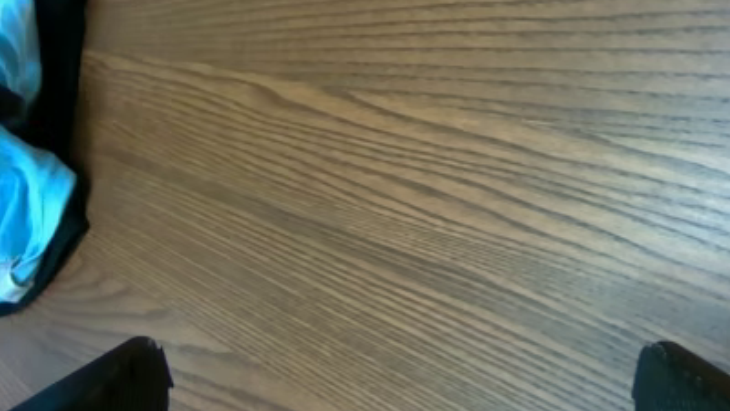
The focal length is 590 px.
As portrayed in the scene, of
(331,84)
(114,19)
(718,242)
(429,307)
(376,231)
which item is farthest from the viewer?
(114,19)

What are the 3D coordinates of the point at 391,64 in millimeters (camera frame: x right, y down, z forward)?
(14, -73, 302)

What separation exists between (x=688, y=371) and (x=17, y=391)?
1.897ft

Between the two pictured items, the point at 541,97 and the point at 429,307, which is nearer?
the point at 541,97

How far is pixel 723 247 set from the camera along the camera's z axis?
8.20 inches

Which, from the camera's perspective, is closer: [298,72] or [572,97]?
[572,97]

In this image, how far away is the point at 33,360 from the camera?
0.516m

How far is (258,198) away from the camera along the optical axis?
35.9 cm

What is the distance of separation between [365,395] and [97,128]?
314 mm

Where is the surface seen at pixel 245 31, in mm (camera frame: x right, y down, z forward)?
(-75, -110, 373)

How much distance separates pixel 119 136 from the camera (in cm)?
45.5

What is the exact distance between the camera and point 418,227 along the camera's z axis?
0.289 metres

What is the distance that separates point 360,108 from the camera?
1.029 ft

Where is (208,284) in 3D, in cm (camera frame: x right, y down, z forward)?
(-9.7, 4.8, 38.3)

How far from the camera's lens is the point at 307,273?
0.332 m

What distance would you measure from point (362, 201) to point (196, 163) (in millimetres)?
143

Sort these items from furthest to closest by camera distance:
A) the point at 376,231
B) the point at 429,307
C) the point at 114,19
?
the point at 114,19 → the point at 376,231 → the point at 429,307

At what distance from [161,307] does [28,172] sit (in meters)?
0.167

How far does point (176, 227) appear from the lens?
406mm

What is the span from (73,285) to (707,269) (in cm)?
44.7

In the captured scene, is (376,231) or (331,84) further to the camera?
(331,84)

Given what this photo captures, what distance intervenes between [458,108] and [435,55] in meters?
0.031

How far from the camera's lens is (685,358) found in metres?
0.082
